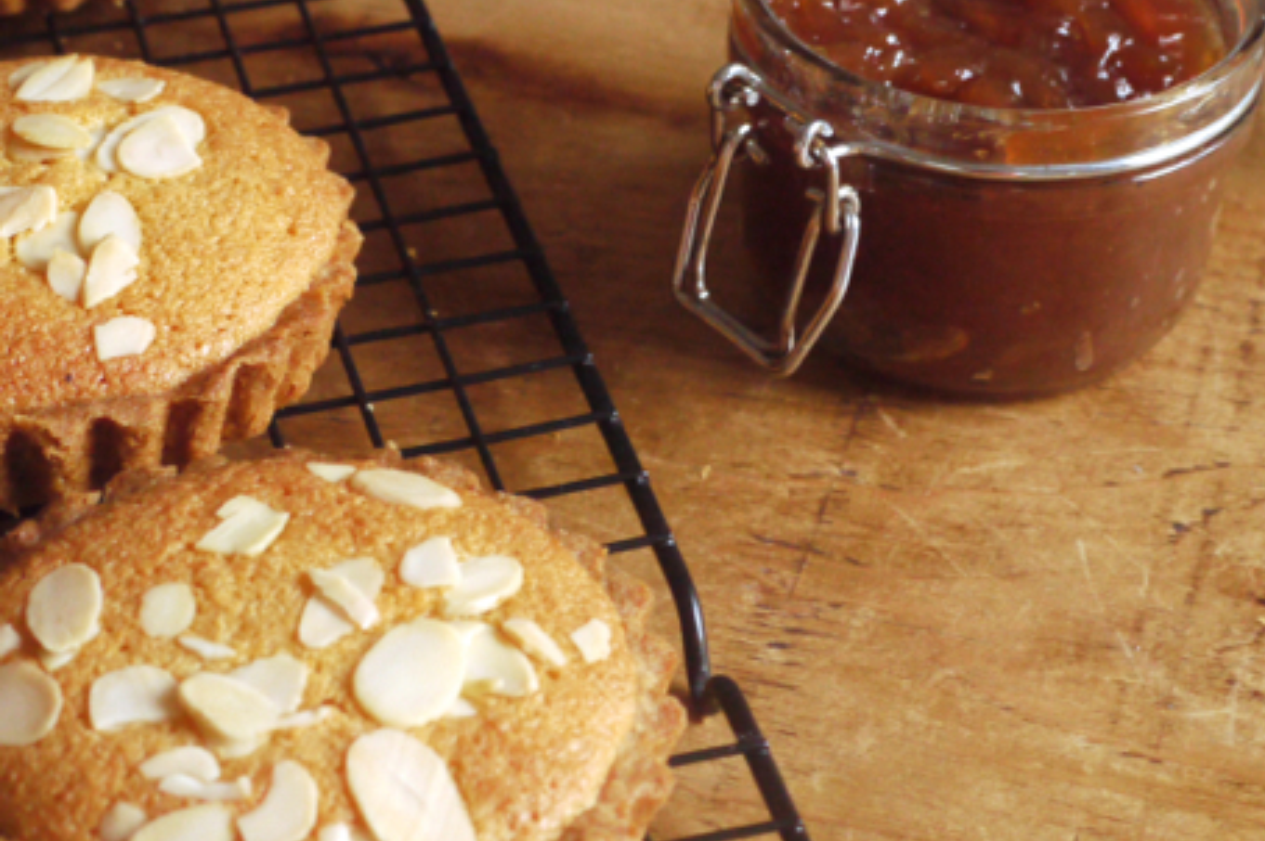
Q: distance from camera to the flaked almond at (x=410, y=803)? No need to be exact.
A: about 42 centimeters
Q: Width of the metal clasp please. No need to be exact.
A: about 3 centimeters
Q: What is the real-world size of the metal clasp at its longest? No need to be exact.
A: about 5 centimeters
